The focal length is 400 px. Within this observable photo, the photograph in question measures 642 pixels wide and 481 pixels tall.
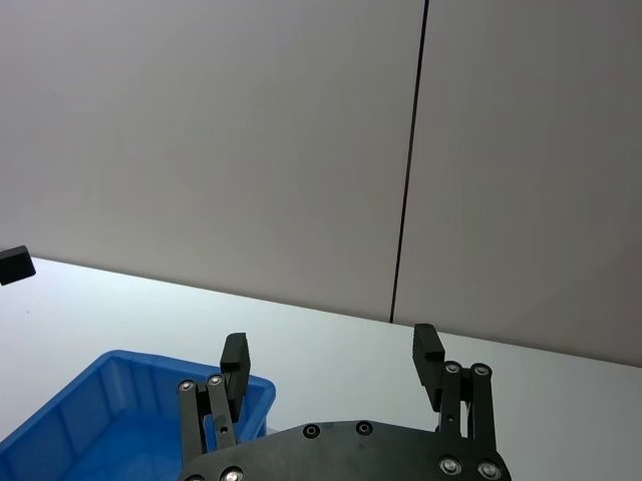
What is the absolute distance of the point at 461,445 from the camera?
0.320 ft

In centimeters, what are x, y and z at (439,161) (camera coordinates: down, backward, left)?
(-9.7, -48.0, -14.8)

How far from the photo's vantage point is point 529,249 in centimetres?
48.6

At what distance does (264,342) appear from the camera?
1.721 ft

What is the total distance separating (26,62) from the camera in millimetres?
589

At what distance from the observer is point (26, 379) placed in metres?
0.454

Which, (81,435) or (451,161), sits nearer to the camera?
(81,435)

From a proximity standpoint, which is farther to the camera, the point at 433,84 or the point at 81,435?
the point at 433,84

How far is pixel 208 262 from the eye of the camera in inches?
25.17

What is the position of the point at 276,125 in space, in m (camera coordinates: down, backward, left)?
(-0.153, -0.523, 0.056)

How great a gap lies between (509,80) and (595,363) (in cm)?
36.9

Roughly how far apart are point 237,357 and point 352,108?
0.402 meters

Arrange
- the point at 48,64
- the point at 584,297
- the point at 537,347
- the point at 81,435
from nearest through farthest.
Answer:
the point at 81,435, the point at 584,297, the point at 537,347, the point at 48,64

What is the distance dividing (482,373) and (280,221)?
0.456 metres

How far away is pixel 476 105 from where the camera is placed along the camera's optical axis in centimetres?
44.5

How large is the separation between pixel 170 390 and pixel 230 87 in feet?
1.238

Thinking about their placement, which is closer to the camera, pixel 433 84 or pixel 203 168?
pixel 433 84

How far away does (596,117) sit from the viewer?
16.29 inches

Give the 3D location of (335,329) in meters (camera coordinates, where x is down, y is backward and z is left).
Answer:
(0.124, -0.555, -0.024)

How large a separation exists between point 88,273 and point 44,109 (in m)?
0.272

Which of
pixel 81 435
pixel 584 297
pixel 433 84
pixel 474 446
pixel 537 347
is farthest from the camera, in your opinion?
pixel 537 347

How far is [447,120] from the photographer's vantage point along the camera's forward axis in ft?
1.511

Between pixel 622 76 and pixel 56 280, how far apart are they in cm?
81.9
